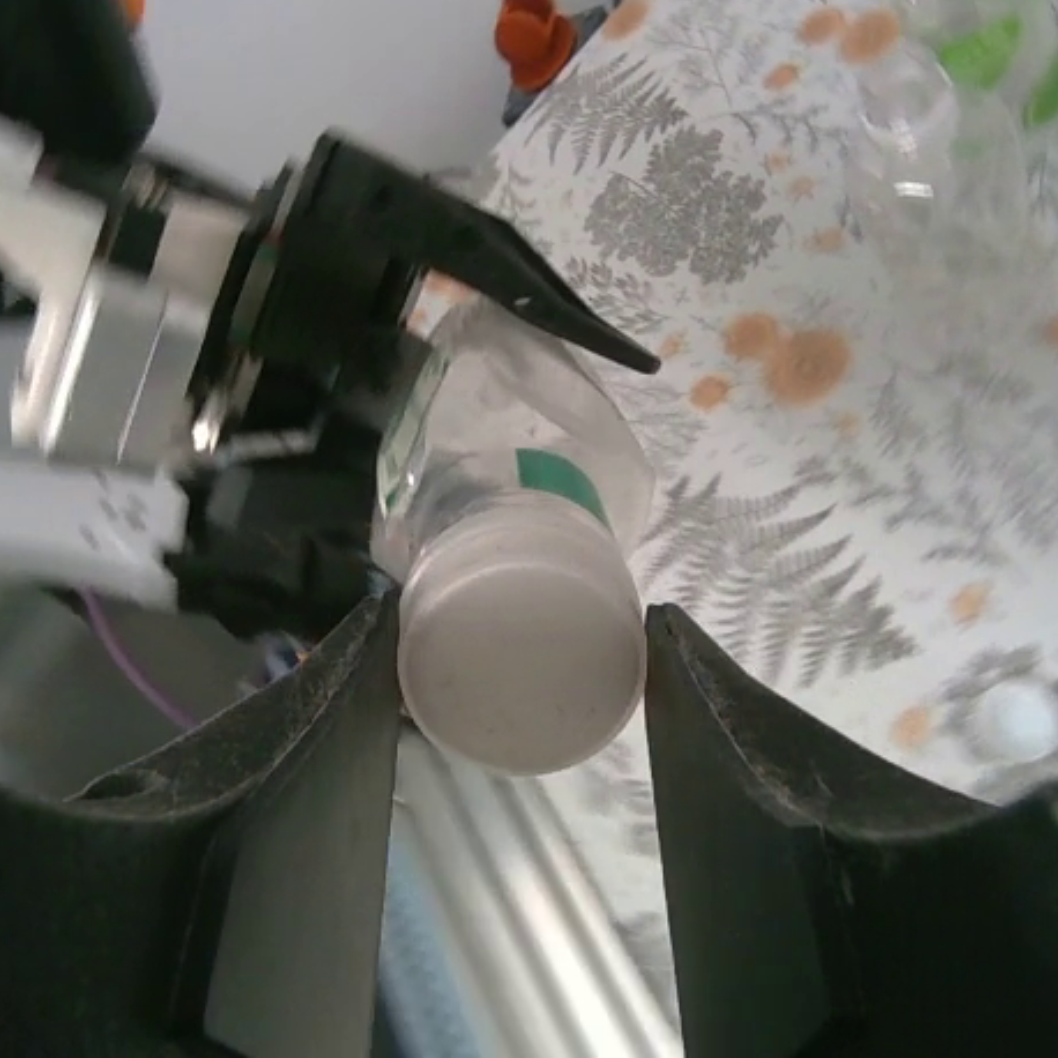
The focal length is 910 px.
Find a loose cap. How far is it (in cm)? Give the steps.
Location: (1015, 719)
Edges: (1021, 682), (1021, 763)
Size in pixels = 763 - 682 = 81 px
Physical size ≈ 3.2 cm
Distance = focal length * physical size / size in pixels = 910 * 3.2 / 81 = 36.0 cm
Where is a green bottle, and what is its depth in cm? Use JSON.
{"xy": [989, 17], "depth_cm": 37.6}
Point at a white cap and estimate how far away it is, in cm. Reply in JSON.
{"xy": [516, 654], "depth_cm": 13.5}
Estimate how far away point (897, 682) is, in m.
0.39
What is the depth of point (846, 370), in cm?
46.5
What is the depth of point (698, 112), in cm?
60.1
